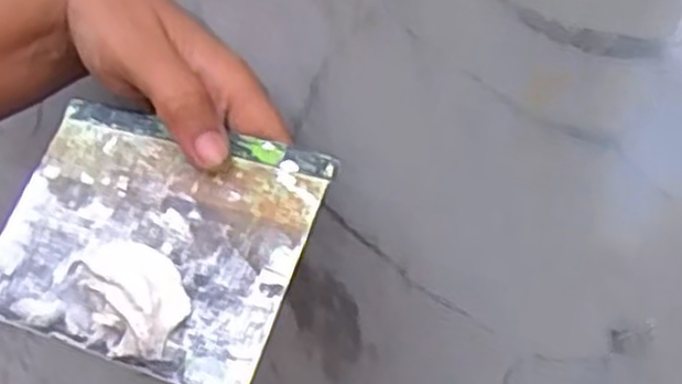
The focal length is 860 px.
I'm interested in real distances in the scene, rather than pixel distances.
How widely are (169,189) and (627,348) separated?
169mm

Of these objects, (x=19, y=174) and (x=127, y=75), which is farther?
(x=19, y=174)

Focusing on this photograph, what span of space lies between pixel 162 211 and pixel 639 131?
0.546 ft

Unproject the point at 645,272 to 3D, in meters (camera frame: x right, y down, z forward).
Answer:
(0.094, 0.025, 0.263)

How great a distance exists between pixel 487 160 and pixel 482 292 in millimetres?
59

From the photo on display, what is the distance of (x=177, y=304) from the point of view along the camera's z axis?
289 mm

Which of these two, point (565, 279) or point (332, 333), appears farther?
point (332, 333)

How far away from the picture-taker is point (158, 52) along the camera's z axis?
0.309 metres

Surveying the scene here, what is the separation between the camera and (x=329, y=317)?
1.311 ft

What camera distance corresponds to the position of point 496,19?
0.255 metres

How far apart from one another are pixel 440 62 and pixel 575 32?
0.052 meters

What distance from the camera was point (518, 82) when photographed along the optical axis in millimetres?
262

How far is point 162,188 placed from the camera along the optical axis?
0.315m

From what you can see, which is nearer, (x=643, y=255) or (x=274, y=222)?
(x=643, y=255)

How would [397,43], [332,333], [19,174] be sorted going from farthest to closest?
1. [19,174]
2. [332,333]
3. [397,43]

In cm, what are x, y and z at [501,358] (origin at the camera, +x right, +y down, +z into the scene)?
(6.2, 6.3, 33.0)

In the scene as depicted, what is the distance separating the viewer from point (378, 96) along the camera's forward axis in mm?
307

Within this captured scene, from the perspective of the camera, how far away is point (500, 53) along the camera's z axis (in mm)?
261

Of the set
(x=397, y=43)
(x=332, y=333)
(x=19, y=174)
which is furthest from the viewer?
(x=19, y=174)

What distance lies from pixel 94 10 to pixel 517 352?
0.676 ft

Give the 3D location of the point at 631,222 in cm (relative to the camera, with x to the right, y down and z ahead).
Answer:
(8.8, 0.9, 25.8)

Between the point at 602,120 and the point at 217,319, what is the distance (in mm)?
139

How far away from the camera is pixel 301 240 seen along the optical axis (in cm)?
29.1
